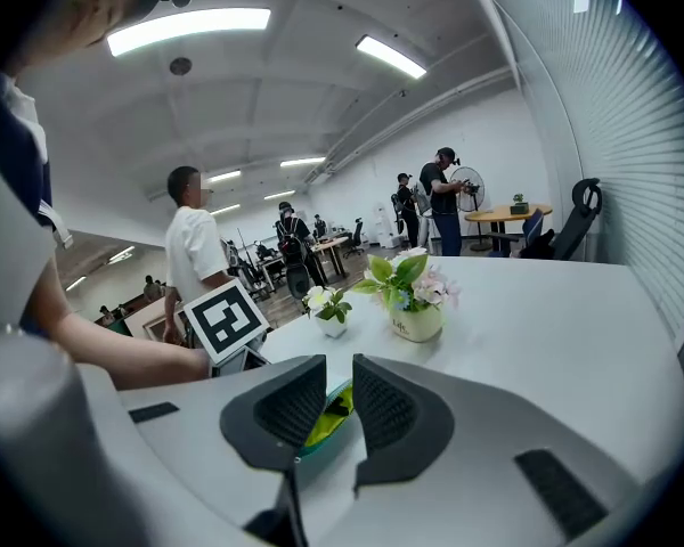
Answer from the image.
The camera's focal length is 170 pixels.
The estimated depth of the spot at column 384, row 253 from the camera is 4.2 metres.
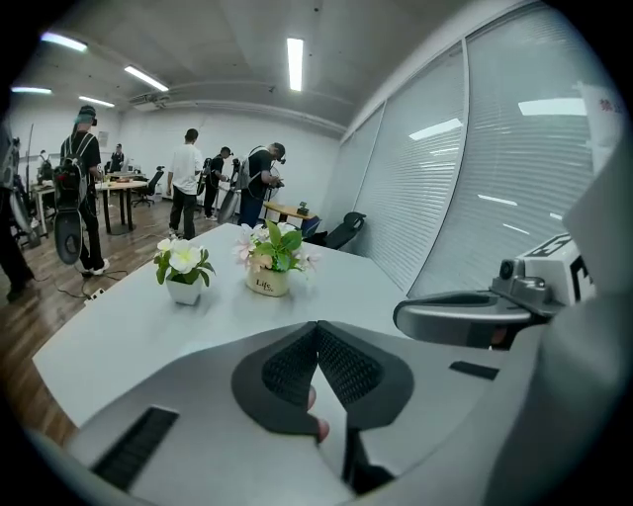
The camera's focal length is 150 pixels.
The estimated depth of the spot at column 356, row 168 from the camera is 1.8 metres.
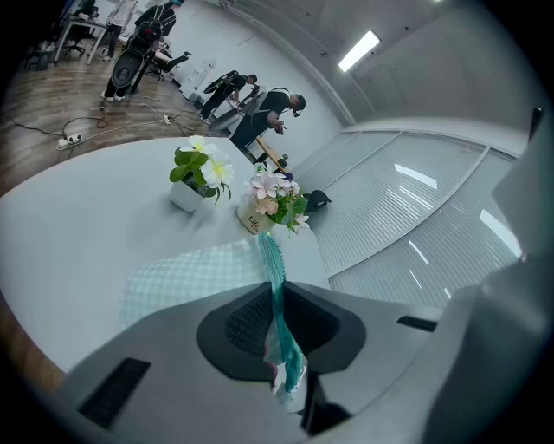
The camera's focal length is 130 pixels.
The estimated depth of the spot at column 351, row 118 from the camera is 2.5 metres.
